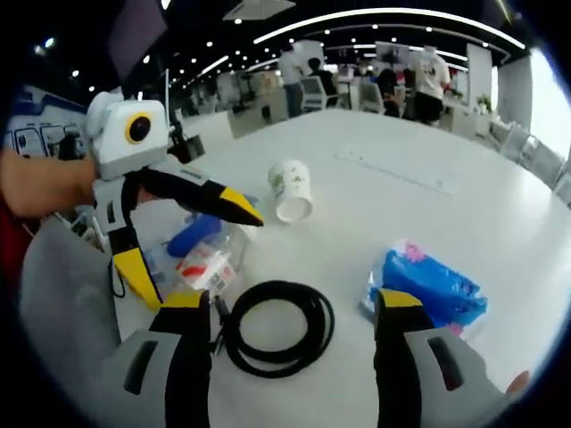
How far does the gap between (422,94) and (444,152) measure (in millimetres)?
2047

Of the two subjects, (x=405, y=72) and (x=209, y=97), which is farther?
(x=209, y=97)

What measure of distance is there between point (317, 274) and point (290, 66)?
12.361 ft

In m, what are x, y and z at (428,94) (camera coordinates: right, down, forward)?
(1.691, -1.407, 1.500)

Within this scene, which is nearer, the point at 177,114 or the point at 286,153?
the point at 286,153

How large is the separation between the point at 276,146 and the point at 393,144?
368 millimetres

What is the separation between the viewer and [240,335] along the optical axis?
0.509 ft

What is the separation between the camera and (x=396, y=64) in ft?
6.312

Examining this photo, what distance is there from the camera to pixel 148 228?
333mm

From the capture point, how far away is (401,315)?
0.228 ft

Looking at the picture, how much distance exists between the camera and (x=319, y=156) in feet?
1.522

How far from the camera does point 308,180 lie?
29.3 centimetres

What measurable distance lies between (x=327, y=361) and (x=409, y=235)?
0.643ft

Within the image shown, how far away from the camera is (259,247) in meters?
0.258

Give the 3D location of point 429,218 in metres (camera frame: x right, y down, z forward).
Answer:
(0.224, 0.014, 0.242)

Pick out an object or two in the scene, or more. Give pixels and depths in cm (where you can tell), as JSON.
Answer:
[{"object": "coiled black cable", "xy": [275, 328]}, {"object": "plastic bottle", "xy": [201, 264], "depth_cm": 17.8}]

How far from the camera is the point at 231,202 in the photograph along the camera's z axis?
0.547ft

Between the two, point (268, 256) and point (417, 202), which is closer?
point (268, 256)
